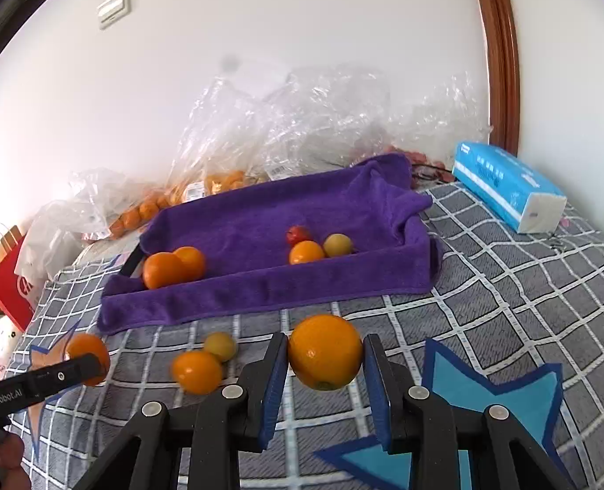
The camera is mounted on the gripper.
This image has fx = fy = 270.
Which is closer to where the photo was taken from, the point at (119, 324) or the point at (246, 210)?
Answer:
point at (119, 324)
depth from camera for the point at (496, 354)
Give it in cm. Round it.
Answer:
14
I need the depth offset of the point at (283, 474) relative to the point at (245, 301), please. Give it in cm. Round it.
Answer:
-11
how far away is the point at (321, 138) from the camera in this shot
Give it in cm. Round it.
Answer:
38
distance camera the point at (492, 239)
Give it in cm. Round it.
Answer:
22
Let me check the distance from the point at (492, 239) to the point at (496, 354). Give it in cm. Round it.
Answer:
13
